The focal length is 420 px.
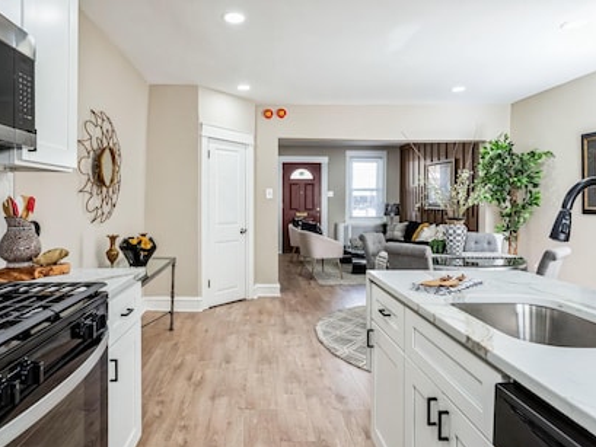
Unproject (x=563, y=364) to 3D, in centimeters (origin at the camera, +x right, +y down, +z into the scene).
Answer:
(57, 30, 98)

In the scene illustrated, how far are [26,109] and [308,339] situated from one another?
304cm

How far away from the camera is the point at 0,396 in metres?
0.88

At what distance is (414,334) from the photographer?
1.57 meters

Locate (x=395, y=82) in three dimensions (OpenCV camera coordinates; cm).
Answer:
(105, -154, 456)

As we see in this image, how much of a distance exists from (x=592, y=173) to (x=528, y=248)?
54.7 inches

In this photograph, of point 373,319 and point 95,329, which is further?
point 373,319

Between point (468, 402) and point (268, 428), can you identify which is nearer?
point (468, 402)

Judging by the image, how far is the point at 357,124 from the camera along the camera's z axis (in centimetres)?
571

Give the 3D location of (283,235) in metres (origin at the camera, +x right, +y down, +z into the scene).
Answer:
(-0.34, 0.23, 9.38)

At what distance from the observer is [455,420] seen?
49.5 inches

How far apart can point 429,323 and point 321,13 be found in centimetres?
226

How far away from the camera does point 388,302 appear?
6.08ft

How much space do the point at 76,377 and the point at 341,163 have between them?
8116 mm

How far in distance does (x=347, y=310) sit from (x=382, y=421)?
293 centimetres

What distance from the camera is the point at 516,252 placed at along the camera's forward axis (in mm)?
5659

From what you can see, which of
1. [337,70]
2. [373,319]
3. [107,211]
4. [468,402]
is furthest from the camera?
[337,70]

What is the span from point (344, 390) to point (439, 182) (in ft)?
17.2

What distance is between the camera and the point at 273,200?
17.9 ft

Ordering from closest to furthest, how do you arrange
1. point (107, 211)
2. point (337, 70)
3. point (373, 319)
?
1. point (373, 319)
2. point (107, 211)
3. point (337, 70)

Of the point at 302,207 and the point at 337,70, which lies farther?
the point at 302,207

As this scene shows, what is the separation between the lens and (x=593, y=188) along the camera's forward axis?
423 cm

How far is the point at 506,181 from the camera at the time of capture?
527 cm
